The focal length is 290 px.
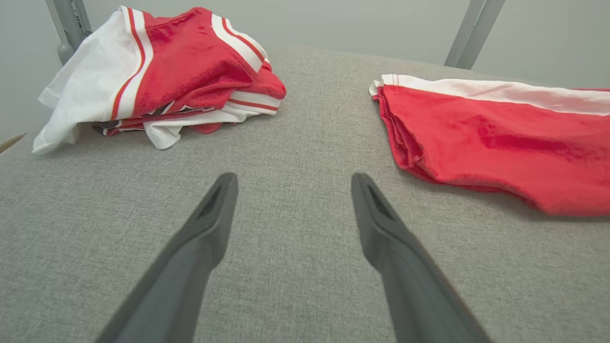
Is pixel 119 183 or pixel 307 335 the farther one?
pixel 119 183

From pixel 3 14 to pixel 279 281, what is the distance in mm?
720

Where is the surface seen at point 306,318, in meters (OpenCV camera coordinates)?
(0.001, 0.082, 0.160)

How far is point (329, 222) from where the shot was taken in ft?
0.649

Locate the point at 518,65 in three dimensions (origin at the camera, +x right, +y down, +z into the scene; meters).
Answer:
(0.549, -0.273, 0.751)

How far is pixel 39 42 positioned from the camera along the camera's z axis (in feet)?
1.819

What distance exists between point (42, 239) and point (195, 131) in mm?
133

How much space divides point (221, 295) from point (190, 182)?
0.283 ft

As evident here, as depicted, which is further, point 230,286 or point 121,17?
point 121,17

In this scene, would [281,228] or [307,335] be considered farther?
[281,228]

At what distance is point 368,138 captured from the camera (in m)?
0.265

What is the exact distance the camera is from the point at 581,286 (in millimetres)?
189

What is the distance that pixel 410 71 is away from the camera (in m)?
0.401

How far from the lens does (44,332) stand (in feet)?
0.454

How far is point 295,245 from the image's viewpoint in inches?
7.27

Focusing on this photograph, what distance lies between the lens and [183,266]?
0.067 metres

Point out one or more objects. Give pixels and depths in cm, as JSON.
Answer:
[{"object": "shorts", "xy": [524, 145], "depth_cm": 25.0}]

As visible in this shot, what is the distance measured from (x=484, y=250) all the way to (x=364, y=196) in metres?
0.151
